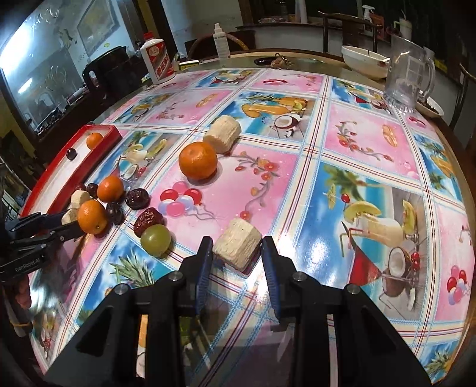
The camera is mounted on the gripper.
The span of the fruit at [197, 159] from edge to edge is four centimetres.
The green grape has a depth from the camera of twelve centimetres.
The image puts the fruit at [197, 159] at a depth of fifteen centimetres.
The Euclidean distance from the green grape at [156, 238] to the fruit at [197, 159] measures eight centimetres.
